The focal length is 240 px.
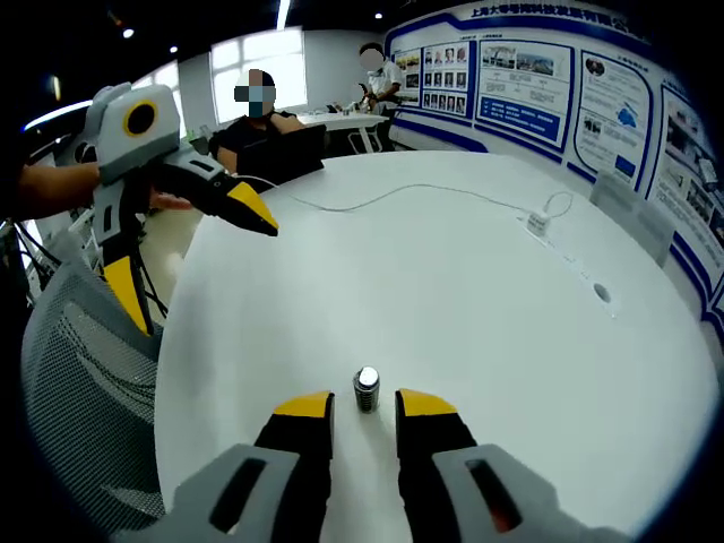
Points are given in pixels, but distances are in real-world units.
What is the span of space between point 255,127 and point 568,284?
1.181 meters

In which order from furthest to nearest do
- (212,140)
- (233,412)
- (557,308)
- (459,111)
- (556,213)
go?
(459,111), (212,140), (556,213), (557,308), (233,412)

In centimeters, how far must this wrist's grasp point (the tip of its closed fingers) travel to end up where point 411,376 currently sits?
6.8

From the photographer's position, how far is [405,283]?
0.260 metres

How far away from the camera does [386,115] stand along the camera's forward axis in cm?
199.2

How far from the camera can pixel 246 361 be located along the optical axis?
7.47 inches

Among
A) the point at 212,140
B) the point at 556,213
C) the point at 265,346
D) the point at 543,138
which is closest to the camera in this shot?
the point at 265,346

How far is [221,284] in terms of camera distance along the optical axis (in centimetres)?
26.3

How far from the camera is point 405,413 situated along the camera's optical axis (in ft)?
0.254

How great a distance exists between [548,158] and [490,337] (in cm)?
226.8

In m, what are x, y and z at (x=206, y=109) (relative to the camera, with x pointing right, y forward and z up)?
(-2.774, 2.613, 2.968)

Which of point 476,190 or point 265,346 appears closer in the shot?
point 265,346

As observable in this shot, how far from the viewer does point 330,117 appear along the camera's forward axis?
6.538 feet

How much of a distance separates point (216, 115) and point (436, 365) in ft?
15.527

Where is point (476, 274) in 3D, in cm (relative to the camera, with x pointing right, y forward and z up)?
(13.5, 27.0, 0.7)

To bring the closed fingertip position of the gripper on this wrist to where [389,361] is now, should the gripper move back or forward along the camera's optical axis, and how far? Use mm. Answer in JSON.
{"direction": "forward", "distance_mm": 68}

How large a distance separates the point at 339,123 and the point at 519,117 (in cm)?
171.0

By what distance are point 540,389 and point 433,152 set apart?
77.9 cm

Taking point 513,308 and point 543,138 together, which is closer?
point 513,308

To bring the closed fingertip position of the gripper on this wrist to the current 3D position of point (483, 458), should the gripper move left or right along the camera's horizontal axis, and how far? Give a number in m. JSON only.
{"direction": "right", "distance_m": 0.027}

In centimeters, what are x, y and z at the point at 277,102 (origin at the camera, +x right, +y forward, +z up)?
(-154.5, 309.4, 310.1)

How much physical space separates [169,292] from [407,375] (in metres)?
1.879

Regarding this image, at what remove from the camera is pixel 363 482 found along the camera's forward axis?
0.121 m

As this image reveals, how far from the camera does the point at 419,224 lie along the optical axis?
35.1cm

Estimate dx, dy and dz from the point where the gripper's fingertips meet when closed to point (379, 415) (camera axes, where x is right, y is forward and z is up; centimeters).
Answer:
(0.6, 3.3, -4.0)

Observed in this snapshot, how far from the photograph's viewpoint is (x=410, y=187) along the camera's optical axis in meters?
0.461

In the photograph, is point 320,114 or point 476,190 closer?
point 476,190
